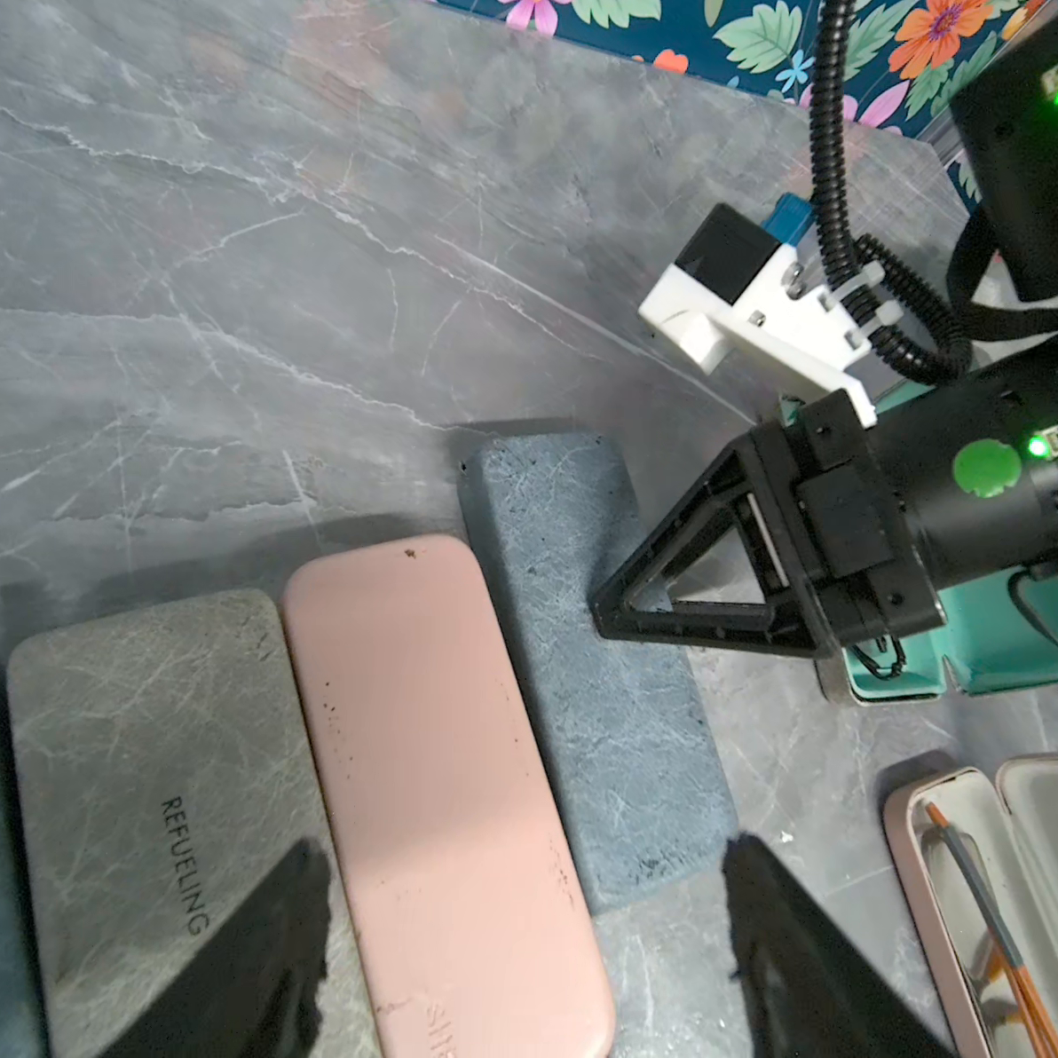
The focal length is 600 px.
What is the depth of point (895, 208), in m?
0.532
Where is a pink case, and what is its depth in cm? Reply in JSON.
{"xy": [487, 978], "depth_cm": 17.1}
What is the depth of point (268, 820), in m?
0.161
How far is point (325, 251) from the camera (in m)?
0.276
